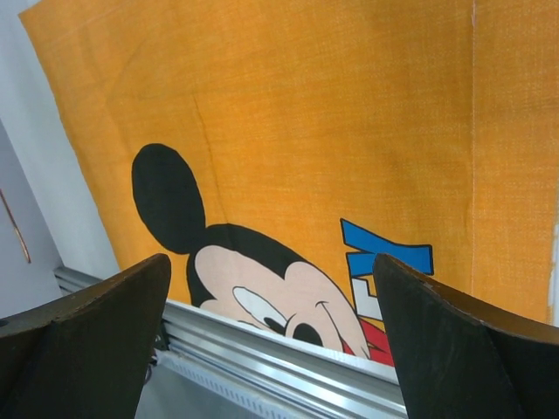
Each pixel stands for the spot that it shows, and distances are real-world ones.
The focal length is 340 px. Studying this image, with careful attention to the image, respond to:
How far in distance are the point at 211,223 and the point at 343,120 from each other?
0.201 metres

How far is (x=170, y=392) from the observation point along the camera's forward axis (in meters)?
0.669

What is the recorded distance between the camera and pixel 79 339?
0.080 meters

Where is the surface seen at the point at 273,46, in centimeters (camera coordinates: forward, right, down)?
(26.5, -0.4, -12.9)

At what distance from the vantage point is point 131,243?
521 mm

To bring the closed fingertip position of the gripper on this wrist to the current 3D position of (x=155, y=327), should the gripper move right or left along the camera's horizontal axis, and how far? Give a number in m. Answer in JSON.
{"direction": "left", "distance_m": 0.044}

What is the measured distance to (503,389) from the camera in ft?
0.215

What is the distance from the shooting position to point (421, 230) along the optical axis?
254 millimetres

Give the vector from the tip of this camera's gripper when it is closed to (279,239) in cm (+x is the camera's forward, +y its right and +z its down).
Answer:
(19.3, 0.3, 0.7)

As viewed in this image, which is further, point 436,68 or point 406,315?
point 436,68

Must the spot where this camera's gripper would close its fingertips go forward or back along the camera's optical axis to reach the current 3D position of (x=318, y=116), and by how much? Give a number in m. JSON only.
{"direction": "forward", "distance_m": 0.118}

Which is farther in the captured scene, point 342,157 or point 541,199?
point 342,157

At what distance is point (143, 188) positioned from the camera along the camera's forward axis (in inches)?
17.41

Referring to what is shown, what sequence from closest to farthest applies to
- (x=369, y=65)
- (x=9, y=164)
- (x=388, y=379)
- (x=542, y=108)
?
(x=542, y=108) < (x=369, y=65) < (x=388, y=379) < (x=9, y=164)

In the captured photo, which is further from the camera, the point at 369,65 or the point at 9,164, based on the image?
the point at 9,164

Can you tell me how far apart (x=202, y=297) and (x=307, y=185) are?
0.252m

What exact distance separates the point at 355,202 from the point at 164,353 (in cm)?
48.5

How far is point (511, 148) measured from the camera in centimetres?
20.4

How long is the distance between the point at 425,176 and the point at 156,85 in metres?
0.280

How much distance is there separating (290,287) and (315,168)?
138 millimetres

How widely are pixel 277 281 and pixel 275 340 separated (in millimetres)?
92

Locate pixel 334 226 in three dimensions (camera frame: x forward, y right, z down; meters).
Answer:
(0.298, 0.048, 0.012)

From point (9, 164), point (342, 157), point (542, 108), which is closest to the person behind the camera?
point (542, 108)

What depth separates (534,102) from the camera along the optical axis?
19.0 cm

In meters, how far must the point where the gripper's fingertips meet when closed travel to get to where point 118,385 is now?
0.073

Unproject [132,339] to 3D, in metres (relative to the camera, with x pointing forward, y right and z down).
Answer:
(0.110, -0.048, 0.041)

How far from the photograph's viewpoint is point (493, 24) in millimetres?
188
